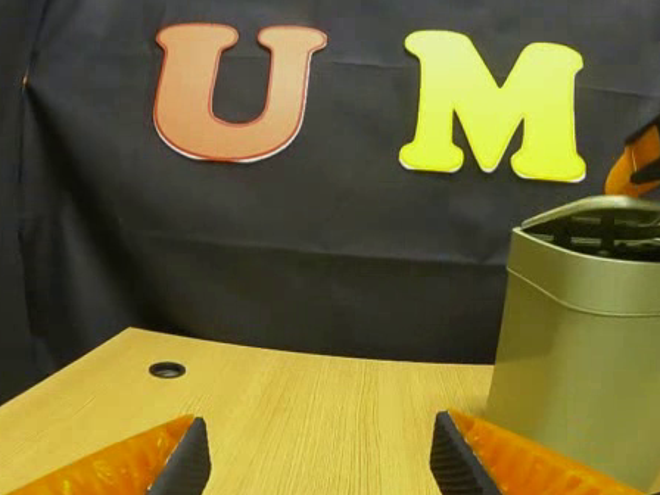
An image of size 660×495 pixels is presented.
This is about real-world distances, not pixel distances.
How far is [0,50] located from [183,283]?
61.9 centimetres

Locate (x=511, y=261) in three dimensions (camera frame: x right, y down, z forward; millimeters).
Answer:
(184, 17, 451)

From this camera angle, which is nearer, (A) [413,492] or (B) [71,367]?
(A) [413,492]

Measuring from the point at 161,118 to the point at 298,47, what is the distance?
0.28m

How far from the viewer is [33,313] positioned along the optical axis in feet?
2.60

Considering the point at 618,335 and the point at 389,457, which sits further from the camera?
the point at 389,457

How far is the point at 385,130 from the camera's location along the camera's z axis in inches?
30.41

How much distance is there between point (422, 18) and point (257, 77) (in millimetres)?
327

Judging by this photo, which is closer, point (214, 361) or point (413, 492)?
point (413, 492)

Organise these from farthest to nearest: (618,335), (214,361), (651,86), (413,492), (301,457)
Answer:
(651,86), (214,361), (301,457), (413,492), (618,335)

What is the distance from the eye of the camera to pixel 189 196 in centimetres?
76.8

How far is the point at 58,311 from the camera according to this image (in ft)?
2.62

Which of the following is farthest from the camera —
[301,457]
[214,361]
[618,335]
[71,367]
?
[214,361]

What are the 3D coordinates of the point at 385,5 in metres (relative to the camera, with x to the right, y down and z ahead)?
(0.102, -0.501, 0.753)

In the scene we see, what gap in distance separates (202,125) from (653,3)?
100.9cm

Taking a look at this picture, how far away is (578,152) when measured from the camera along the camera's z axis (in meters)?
0.78

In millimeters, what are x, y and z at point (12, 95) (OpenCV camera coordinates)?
(-605, -323, 705)

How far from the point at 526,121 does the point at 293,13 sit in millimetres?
478

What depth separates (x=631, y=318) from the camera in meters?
0.29

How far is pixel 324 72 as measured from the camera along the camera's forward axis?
2.507 feet

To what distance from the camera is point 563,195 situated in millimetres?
785

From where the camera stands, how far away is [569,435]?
32.1 centimetres

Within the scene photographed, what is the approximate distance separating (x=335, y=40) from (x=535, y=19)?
0.40m
